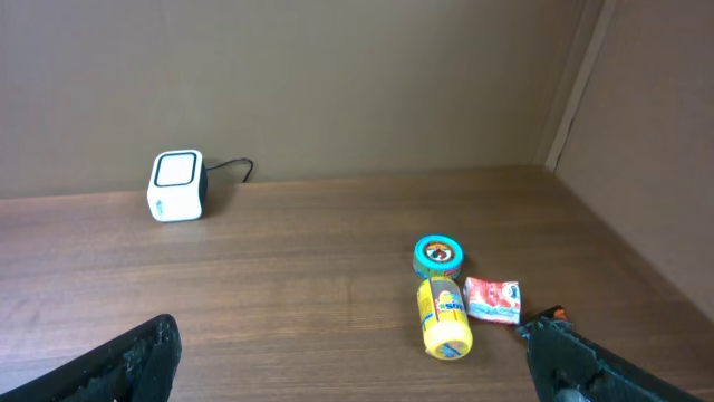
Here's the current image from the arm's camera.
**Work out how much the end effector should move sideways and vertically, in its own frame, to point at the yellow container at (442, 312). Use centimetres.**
right: 10.5 and down: 23.2

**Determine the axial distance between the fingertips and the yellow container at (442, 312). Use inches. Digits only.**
10.6

